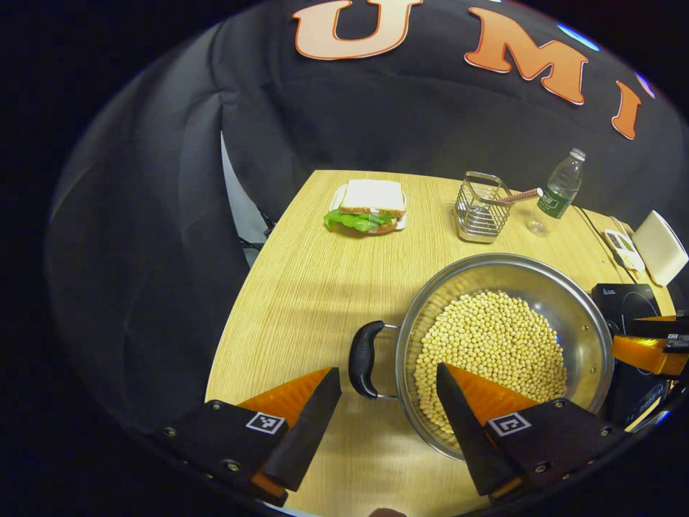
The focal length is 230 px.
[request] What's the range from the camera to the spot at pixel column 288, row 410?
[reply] 8.5 cm
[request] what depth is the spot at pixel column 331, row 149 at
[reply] 56.2 cm
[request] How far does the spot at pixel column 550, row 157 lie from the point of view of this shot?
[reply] 36.1 cm
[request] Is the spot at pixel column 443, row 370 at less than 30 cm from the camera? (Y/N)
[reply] Y
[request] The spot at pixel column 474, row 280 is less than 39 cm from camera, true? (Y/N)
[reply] Y
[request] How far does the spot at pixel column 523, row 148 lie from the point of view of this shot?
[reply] 38.6 cm
